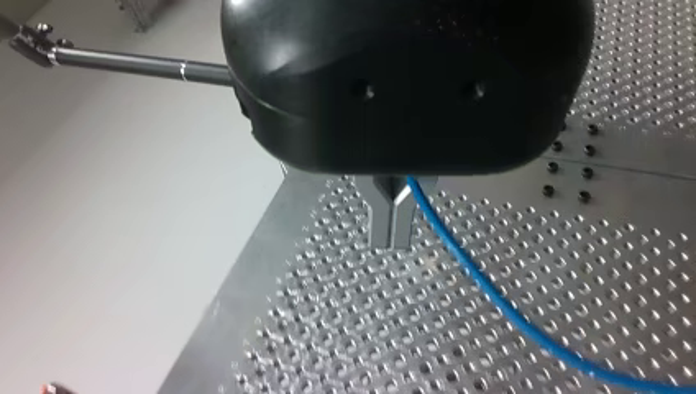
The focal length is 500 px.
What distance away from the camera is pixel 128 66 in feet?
2.488

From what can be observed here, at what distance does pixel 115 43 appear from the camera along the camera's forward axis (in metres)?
2.074

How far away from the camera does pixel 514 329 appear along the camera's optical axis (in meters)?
0.380

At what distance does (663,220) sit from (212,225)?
1192mm

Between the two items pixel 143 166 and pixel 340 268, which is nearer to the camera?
pixel 340 268

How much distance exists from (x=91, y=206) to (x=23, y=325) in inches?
15.85

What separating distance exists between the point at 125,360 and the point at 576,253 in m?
1.103

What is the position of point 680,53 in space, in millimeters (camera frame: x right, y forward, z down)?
(363, 553, -177)

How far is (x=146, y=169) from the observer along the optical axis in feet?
5.262

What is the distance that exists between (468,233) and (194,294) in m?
0.994

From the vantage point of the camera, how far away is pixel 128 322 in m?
1.247

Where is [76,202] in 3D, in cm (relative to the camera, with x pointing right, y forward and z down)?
(-86.0, 155.4, -3.0)

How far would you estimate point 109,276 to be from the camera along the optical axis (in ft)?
4.430

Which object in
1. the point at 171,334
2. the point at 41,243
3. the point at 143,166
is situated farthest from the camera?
the point at 143,166

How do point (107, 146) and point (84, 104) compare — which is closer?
point (107, 146)

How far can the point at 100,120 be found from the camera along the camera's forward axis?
1807mm

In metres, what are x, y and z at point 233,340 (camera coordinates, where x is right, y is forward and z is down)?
(-0.097, 0.406, 0.104)

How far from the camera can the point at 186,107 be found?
1.784 m

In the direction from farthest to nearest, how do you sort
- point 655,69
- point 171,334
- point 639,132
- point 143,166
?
point 143,166 → point 171,334 → point 655,69 → point 639,132

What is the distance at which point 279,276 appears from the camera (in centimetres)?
43.9

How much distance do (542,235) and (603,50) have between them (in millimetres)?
282

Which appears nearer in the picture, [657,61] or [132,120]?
[657,61]

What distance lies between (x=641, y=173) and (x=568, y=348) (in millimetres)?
194
